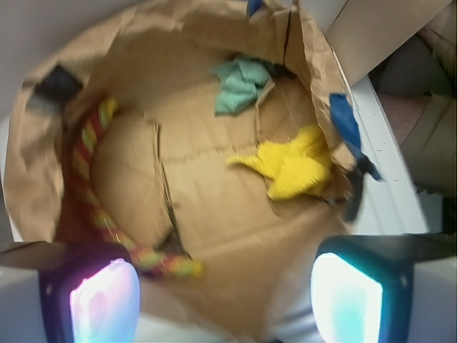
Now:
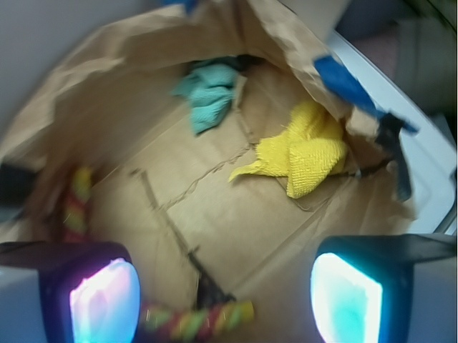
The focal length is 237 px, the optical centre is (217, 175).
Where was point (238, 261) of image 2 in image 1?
[205, 229]
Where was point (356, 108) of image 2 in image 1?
[343, 143]
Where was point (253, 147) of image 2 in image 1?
[257, 144]
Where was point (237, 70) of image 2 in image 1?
[271, 75]
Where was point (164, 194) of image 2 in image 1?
[168, 151]
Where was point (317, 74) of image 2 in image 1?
[328, 105]
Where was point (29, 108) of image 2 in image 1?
[96, 34]
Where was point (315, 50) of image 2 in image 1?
[335, 85]
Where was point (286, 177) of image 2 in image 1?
[272, 180]
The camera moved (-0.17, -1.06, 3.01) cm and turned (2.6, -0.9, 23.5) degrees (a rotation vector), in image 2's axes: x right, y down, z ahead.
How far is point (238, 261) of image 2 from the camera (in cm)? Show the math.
Match in image 1: (205, 229)
Lens distortion: small
Corrected for the turn = (205, 229) rotated by (-2.6, 0.9, -23.5) degrees = (233, 240)
Parallax in y = 240 − 261 = -21 px
Pixels from centre = 240 − 175 = 65 px
Depth = (focal length × move down − pixels from centre × move ahead) ÷ parallax = (237 × (-1.06) − 65 × 3.01) ÷ (-21) = (-251.22 − 195.65) ÷ (-21) = -446.87 ÷ (-21) = 21.3 cm
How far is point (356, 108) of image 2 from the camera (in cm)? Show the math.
Match in image 1: (343, 143)
Lens distortion: small
Corrected for the turn = (343, 143) rotated by (-2.6, 0.9, -23.5) degrees = (325, 105)
Parallax in x = 325 − 356 = -31 px
Pixels from centre = 325 − 217 = 108 px
Depth = (focal length × move right − pixels from centre × move ahead) ÷ parallax = (237 × (-0.17) − 108 × 3.01) ÷ (-31) = (-40.29 − 325.08) ÷ (-31) = -365.37 ÷ (-31) = 11.8 cm
